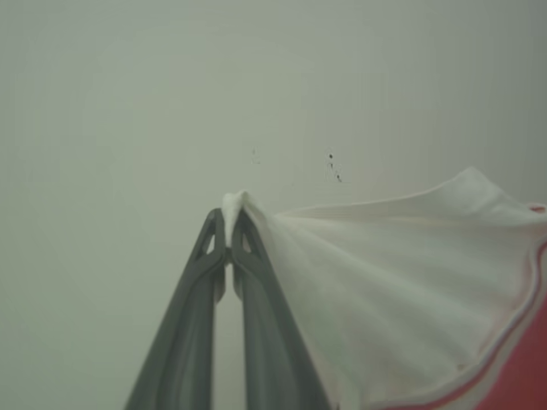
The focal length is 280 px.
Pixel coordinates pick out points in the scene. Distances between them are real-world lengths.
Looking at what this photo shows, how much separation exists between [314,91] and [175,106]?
0.548 ft

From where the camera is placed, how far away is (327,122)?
0.34 metres

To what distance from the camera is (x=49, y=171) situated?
11.82 inches

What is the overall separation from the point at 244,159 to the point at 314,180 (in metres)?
0.08

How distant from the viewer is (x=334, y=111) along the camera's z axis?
0.34 m

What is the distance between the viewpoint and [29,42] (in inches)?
12.25

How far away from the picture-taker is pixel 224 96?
327mm

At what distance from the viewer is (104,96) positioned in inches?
12.33

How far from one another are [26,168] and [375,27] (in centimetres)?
47.1

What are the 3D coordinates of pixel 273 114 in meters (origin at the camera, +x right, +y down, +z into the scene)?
(0.000, -0.108, 0.330)

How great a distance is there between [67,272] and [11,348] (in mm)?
108

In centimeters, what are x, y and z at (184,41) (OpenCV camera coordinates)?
(-10.9, -20.3, 32.8)

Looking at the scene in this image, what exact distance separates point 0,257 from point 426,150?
51.8cm

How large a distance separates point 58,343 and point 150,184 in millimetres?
208

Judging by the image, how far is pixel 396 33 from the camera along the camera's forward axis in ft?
1.21

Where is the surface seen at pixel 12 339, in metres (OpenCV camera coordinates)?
(-0.298, 0.156, 0.283)

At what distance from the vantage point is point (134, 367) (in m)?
0.29

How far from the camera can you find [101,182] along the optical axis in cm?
30.5
